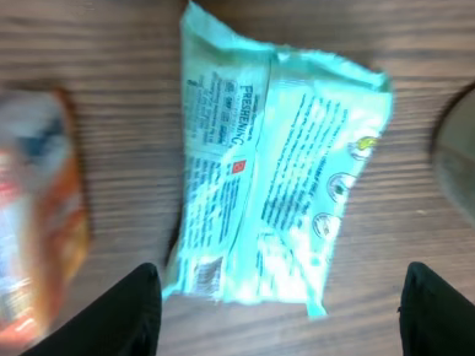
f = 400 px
Q: Estimate how much forward motion is left before the fingertips draw even with the pale green packet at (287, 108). Answer in cm. Digits only.
A: 5.4
Q: which direction should the robot hand go, and how much, to face the pale green packet straight on
Answer in cm.
A: 0.5 right and 2.4 up
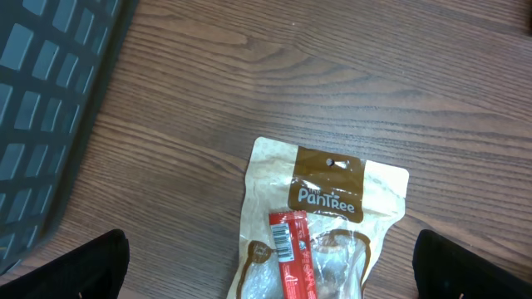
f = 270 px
Q: Estimate how much forward motion is left before the fingertips draw even with the snack pouch. Answer in cm. Digits only.
A: 14.4
